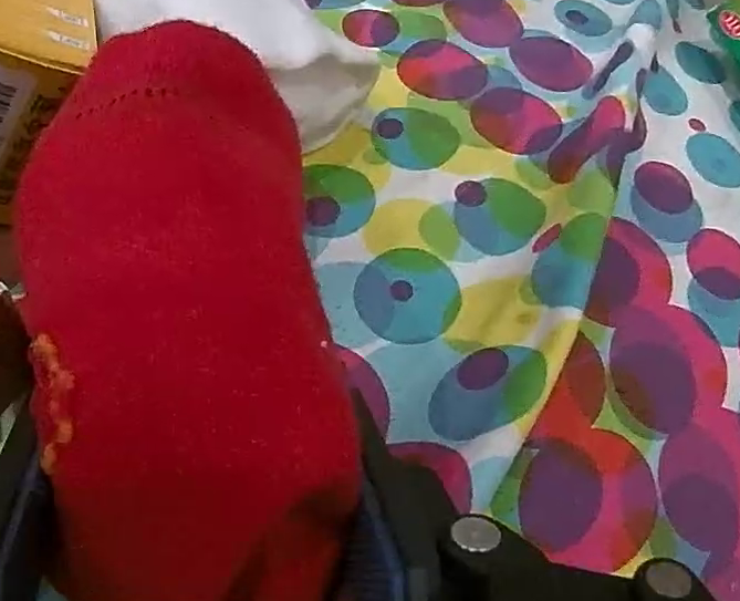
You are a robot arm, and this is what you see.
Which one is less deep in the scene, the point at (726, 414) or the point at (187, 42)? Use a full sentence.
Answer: In the depth comparison of the point at (726, 414) and the point at (187, 42), the closer one is the point at (187, 42).
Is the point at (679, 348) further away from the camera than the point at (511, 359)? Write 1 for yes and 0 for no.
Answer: 1
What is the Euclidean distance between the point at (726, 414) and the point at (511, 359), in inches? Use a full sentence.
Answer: The segment joining the point at (726, 414) and the point at (511, 359) has a length of 2.5 inches.
